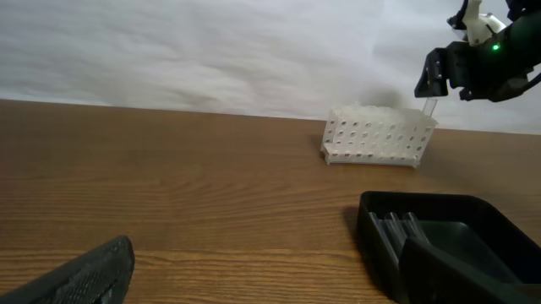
Tell me which of the spot at 330,16 and the spot at 332,226 sits nearer to the lens.
[A] the spot at 330,16 [B] the spot at 332,226
B
How far is the spot at 330,16 from the spot at 72,278?
[A] 39 centimeters [B] 60 centimeters [C] 25 centimeters
B
Depth to the spot at 91,241, please.
[A] 92 centimeters [B] 16 centimeters [C] 29 centimeters [D] 52 centimeters
C
Give me the range from the camera to the spot at 72,278.
[A] 7 centimeters [B] 14 centimeters
A
